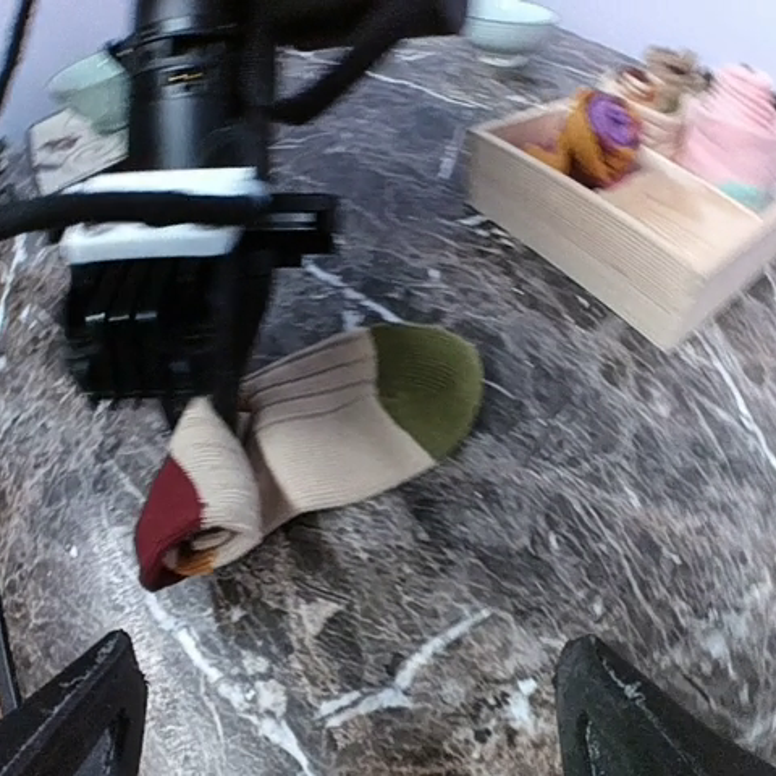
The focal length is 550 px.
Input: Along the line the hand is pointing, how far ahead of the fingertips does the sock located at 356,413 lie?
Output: 14.8 centimetres
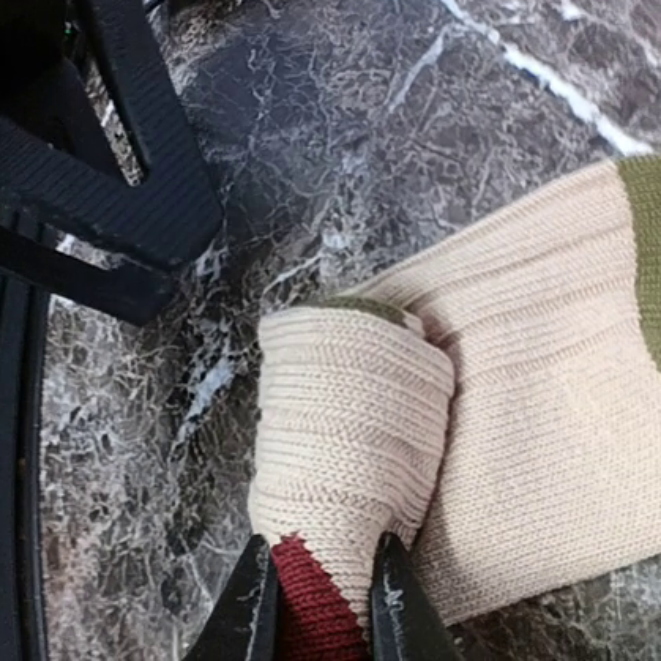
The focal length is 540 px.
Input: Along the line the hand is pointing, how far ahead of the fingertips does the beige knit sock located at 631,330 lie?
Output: 1.7 centimetres
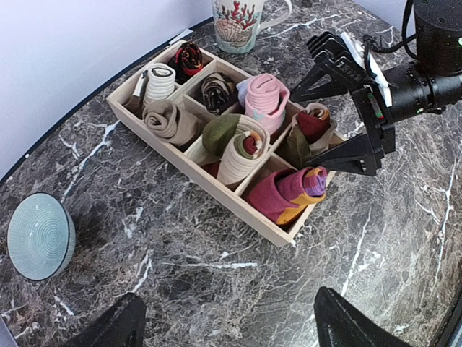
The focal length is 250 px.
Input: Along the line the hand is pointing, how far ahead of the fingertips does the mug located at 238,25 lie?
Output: 36.5 centimetres
